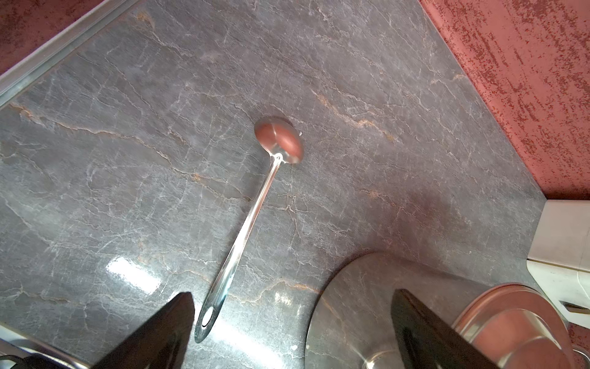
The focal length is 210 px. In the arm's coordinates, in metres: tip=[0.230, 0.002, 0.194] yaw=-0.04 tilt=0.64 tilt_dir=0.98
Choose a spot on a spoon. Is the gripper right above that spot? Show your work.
Spoon: pixel (248, 216)
Spot straight below the gripper: (241, 234)
Offset right in the image ≈ 0.009 m
Offset up in the image ≈ 0.020 m
Image right, in the arm's axes = (cos(yaw), sin(yaw)) = (cos(-0.04), sin(-0.04)) = (0.999, -0.040)
Image up, in the arm's axes = (-sin(yaw), cos(yaw)) = (0.040, 0.999)
Move = offset right × image right + offset up × image up = 0.009 × (0.999, -0.040) + 0.020 × (0.040, 0.999) = (0.010, 0.020) m
Goal = tip + move = (0.230, 0.002) + (0.010, 0.020) = (0.240, 0.022) m
Distance to move = √(0.010² + 0.020²) = 0.022 m
Lined up (within 0.02 m)? 0.022 ≥ 0.02, so no
